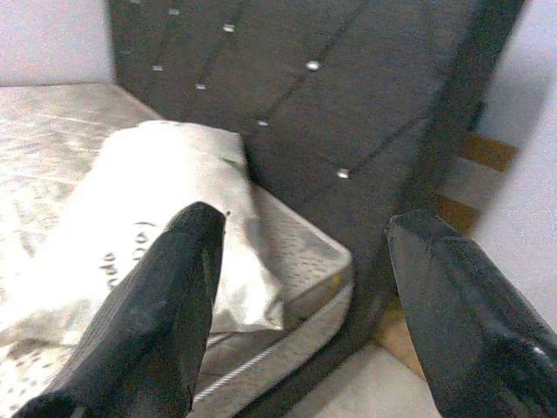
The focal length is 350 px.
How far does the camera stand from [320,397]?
0.835 metres

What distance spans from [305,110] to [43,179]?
591 millimetres

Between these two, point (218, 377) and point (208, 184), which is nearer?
point (218, 377)

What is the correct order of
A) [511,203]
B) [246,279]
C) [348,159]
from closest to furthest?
[246,279], [348,159], [511,203]

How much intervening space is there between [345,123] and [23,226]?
2.031 feet

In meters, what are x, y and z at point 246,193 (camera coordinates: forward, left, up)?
(0.635, 0.057, 0.023)

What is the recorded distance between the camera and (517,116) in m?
0.812

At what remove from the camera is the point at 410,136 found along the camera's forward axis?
1.932 ft

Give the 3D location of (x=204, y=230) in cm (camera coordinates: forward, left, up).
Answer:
(8.1, 1.7, -0.5)

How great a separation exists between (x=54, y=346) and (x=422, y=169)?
0.620 m

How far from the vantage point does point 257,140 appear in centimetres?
87.1

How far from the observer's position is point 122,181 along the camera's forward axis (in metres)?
0.562

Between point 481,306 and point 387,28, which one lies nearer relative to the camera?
point 481,306

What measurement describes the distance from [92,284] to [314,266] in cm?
38.0

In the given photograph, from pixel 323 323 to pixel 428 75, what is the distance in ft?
1.556

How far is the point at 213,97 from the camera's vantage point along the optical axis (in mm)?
945

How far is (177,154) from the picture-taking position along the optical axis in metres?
0.654

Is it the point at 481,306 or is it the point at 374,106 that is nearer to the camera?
the point at 481,306

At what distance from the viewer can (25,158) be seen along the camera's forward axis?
0.840m

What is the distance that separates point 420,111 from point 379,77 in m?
0.095

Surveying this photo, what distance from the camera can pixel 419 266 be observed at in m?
0.084

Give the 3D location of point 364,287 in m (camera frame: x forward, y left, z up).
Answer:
(0.748, -0.181, -0.171)

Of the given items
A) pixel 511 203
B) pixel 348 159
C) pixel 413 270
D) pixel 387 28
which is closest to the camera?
pixel 413 270
